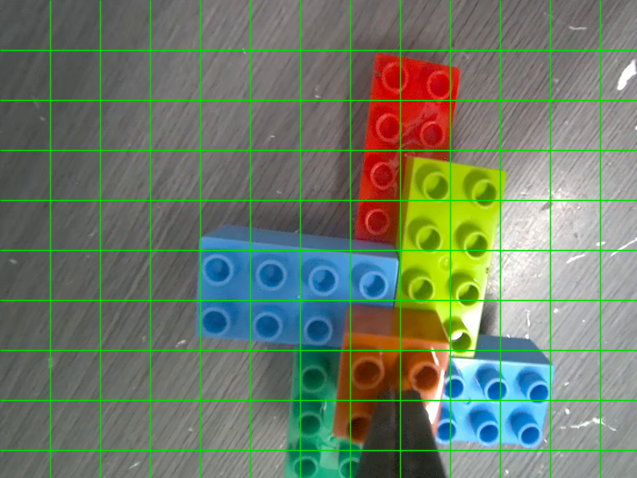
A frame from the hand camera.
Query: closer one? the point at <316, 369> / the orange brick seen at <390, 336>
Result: Should be the orange brick seen at <390, 336>.
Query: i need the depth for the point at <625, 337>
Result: 14cm or so.
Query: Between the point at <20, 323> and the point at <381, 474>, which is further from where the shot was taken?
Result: The point at <20, 323>, it's more distant.
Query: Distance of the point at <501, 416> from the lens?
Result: Its depth is about 12cm.
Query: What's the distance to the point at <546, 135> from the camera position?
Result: Maybe 13cm.
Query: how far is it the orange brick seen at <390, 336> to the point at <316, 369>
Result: It comes to 4cm.
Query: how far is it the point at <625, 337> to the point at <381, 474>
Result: Somewhere around 16cm.
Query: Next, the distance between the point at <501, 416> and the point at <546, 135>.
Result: About 11cm.
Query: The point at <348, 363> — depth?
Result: Close to 10cm.
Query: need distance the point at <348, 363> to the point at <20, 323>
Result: Roughly 15cm.
